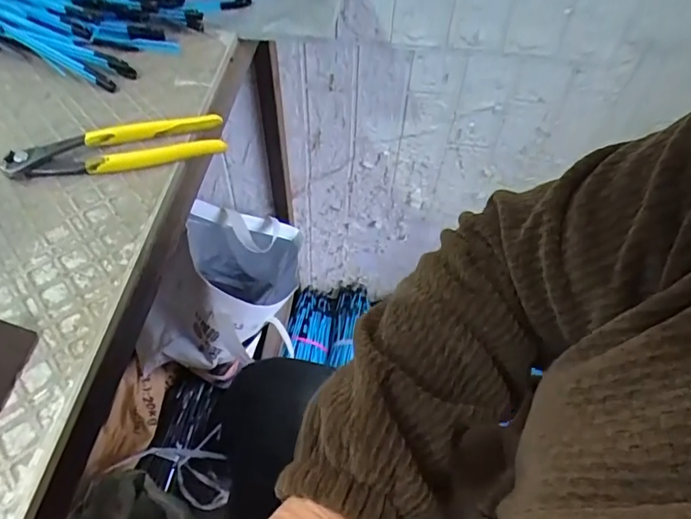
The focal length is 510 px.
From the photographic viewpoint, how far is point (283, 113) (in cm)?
91.7

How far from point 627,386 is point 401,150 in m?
0.740

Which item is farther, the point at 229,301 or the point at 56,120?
the point at 229,301

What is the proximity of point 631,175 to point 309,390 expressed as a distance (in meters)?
0.412

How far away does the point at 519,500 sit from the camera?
0.738 feet

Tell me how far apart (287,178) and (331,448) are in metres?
0.828

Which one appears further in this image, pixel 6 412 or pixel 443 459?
pixel 6 412

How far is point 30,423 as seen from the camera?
0.912 feet

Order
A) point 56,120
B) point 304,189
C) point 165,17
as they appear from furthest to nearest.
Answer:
point 304,189
point 165,17
point 56,120

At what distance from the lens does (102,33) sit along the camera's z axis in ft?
1.744

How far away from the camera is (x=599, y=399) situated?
20.2 centimetres

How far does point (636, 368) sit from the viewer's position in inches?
7.45

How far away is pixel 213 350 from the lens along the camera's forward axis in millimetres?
853

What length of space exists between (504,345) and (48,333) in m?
0.274

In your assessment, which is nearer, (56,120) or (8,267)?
(8,267)

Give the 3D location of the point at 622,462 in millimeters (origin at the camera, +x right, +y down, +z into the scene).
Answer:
(99, 73, 181)

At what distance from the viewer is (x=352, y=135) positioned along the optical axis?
90.6 centimetres

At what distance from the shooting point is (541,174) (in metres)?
0.877

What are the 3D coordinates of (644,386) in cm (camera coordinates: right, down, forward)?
(11.0, 4.7, 18.5)

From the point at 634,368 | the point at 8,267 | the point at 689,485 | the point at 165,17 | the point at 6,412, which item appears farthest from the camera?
the point at 165,17

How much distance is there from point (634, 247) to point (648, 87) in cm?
64.3

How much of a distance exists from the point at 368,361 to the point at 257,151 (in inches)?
30.96

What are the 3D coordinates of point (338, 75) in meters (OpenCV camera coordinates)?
(-0.012, -0.314, 0.864)
